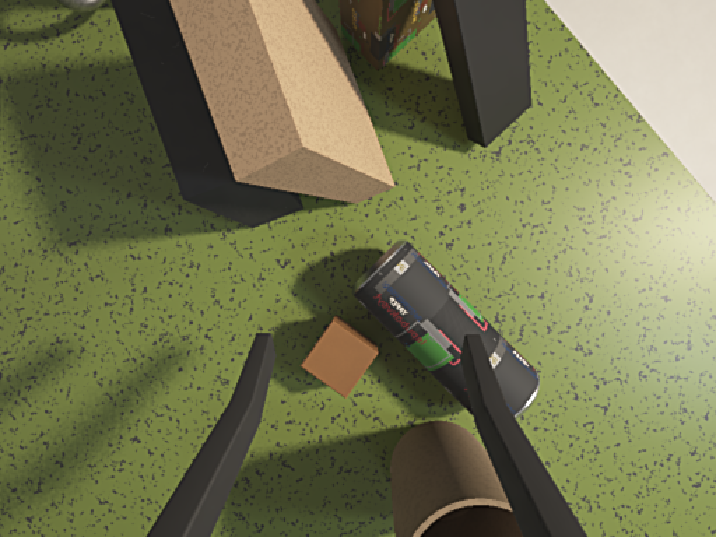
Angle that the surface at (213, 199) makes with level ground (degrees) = 90
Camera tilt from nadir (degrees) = 1
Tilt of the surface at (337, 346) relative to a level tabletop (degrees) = 0
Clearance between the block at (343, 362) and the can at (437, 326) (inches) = 0.6
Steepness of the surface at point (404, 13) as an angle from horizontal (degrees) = 90
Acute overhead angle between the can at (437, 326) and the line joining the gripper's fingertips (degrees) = 45
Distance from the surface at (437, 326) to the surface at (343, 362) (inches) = 2.6
